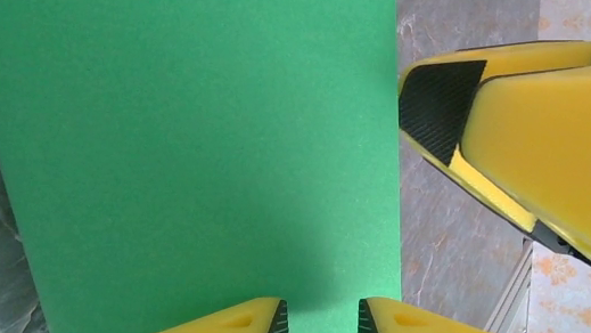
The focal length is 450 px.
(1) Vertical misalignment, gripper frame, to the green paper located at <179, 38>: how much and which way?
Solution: Up by 5.5 cm
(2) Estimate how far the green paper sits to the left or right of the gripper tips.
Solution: Left by 2.6 cm
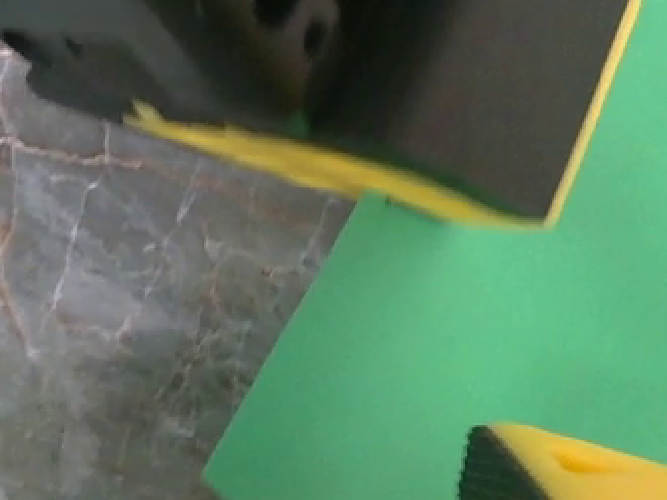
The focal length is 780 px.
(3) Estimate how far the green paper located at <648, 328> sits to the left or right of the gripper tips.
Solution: Right by 7.5 cm
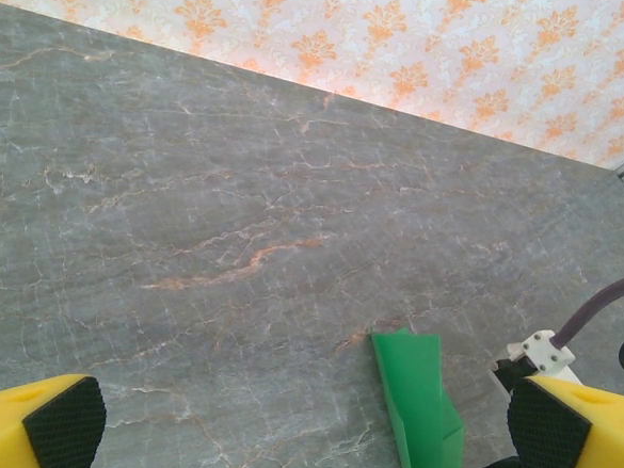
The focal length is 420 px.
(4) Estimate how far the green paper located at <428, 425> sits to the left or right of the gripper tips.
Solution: Right by 9.6 cm
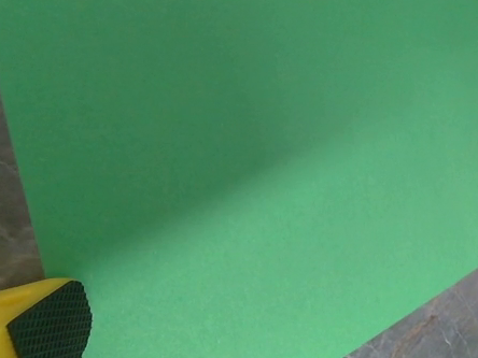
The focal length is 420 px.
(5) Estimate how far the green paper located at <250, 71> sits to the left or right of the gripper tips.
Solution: Left by 1.2 cm
